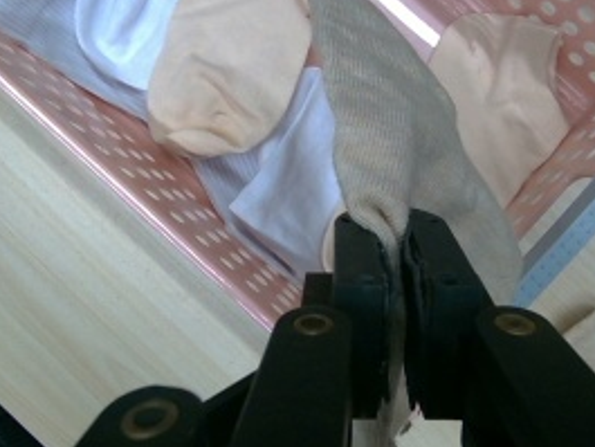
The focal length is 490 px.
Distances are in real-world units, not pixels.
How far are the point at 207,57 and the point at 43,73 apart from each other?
81 millimetres

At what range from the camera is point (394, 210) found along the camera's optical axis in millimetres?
98

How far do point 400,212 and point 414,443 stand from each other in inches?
9.09

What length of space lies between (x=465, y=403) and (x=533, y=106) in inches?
9.01

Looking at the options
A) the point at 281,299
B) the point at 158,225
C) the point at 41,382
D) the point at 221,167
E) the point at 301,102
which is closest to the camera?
the point at 158,225

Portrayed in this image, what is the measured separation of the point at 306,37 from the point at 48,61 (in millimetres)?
138

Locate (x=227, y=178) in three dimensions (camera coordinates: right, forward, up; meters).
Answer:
(-0.039, 0.283, 0.026)

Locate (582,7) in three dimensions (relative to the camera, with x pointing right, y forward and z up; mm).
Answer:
(135, 217, 102)

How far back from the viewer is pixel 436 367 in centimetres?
7.8

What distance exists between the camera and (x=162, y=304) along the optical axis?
29.6 centimetres

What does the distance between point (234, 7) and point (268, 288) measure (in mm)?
153

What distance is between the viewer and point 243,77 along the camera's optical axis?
25.8cm

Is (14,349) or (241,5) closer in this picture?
(241,5)

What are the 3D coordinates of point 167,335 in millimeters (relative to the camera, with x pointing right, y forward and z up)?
(-76, 296, -66)

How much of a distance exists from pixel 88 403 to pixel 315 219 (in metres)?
0.18

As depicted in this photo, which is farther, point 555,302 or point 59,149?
point 59,149

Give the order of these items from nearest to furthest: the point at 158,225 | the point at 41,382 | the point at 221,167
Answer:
the point at 158,225
the point at 221,167
the point at 41,382

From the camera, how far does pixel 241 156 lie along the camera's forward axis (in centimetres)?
27.7

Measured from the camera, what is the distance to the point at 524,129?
0.862 feet

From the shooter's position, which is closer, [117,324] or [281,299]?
[281,299]

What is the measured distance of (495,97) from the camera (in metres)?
0.27

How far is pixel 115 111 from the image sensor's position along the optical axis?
0.954ft

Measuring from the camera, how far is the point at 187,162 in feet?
0.94
